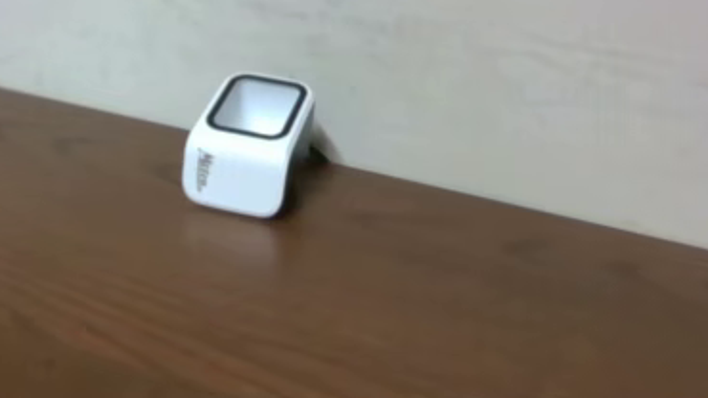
Prompt: Camera-to-pale wall at pixel x=523, y=18 range in inches? Round it.
Response: 22 in

Prompt: Estimate how far the pale wall at pixel x=523, y=18 lies from pixel x=96, y=117 in the physical scene. I need it in inches. Round it.
Response: 18 in

Prompt: Looking at this photo, is pixel x=544, y=73 farther from the camera than pixel x=96, y=117? (yes/no)
Response: No

Prompt: Is it pixel x=561, y=266 or pixel x=58, y=44 that's farther from the camera?
Response: Pixel x=58, y=44

Prompt: Can you tell how far pixel x=368, y=150 is from the camera in inches? Round it.
Response: 25 in

Prompt: How far back from the lens is pixel x=56, y=266 in inches? Round it.
Response: 16 in

